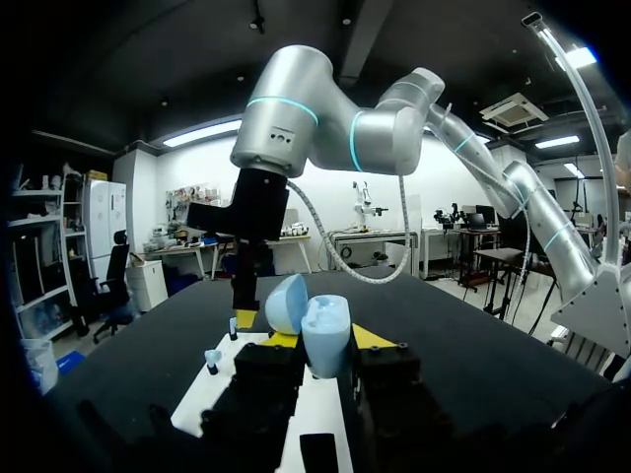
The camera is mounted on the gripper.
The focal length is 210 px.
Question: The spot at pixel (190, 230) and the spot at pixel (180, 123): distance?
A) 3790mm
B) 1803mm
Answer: B

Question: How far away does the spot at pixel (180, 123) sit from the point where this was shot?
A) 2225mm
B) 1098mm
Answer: A

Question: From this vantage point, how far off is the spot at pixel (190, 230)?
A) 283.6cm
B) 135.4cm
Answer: A

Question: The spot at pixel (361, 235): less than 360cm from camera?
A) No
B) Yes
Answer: B

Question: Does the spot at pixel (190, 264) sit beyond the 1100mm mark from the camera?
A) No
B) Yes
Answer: B

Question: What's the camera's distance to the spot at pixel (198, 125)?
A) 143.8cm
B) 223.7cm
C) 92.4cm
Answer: B

